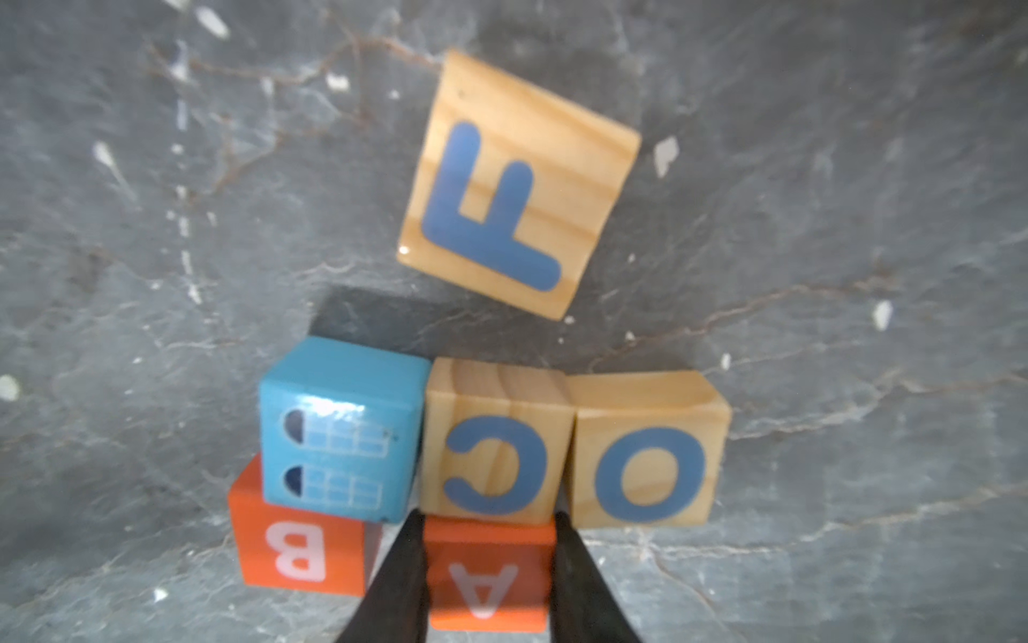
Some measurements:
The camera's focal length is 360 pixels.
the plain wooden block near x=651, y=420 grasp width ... 3.1 centimeters
